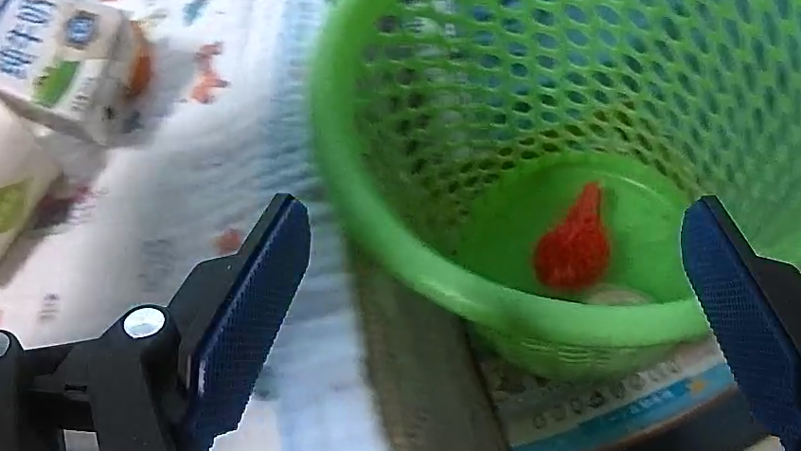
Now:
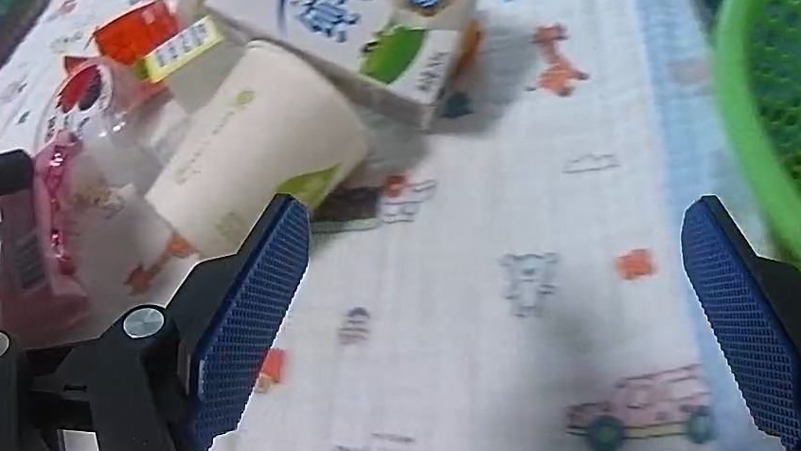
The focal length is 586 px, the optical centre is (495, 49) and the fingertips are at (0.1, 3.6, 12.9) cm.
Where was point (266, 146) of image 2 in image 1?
out of view
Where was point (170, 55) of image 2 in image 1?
out of view
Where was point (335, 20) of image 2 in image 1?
[17, 62]
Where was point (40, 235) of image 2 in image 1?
out of view
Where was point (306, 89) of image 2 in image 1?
out of view
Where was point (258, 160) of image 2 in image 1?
out of view
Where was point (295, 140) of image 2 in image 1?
out of view
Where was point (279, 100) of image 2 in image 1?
out of view
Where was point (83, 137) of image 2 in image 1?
out of view
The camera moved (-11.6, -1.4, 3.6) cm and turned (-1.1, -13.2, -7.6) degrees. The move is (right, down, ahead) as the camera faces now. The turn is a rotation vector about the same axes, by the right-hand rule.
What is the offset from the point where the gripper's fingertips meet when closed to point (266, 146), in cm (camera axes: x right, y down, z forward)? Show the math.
Same point in image 1: out of view, so can't triangulate
Depth by eye ≈ 20.7 cm
Right of the camera ≈ -8.6 cm
Down from the camera ≈ 3.6 cm
From the fingertips = (right, down, depth) - fingertips = (-8.6, 3.6, 20.7) - (0.1, 3.6, 12.9) = (-8.7, 0.0, 7.8) cm
Between the fingers? no
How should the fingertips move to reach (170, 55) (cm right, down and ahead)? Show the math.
Same point in image 1: out of view, so can't triangulate
Depth by eye ≈ 26.3 cm
Right of the camera ≈ -16.4 cm
Down from the camera ≈ 0.3 cm
From the fingertips = (right, down, depth) - fingertips = (-16.4, 0.3, 26.3) - (0.1, 3.6, 12.9) = (-16.5, -3.3, 13.4) cm
Between the fingers? no
